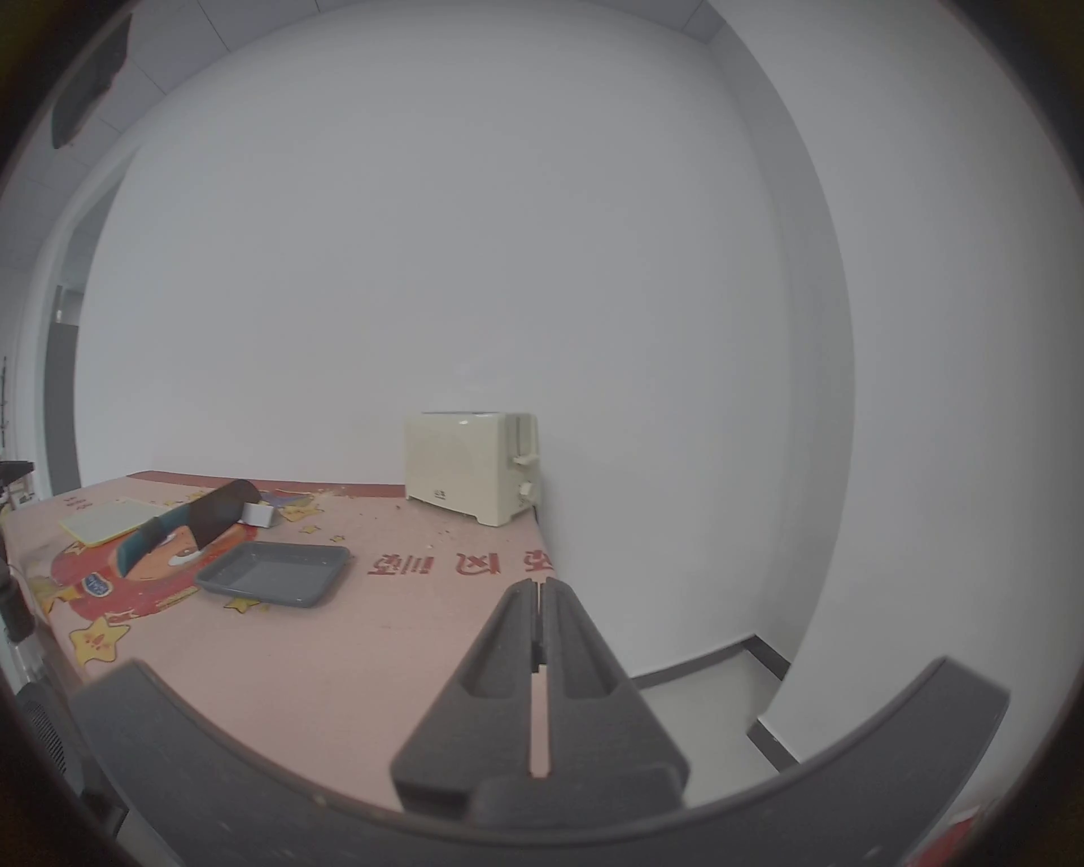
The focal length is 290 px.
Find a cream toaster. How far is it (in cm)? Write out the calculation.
Pixel: (468, 466)
Edges: (472, 412), (472, 516)
Apparent span = 516 − 412 = 104 px
Actual span ≈ 15.3 cm
Depth = focal length × actual span ÷ apparent span = 290 × 15.3 ÷ 104 = 42.7 cm
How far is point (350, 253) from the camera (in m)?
0.537
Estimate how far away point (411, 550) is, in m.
0.326
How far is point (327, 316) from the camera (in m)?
0.545
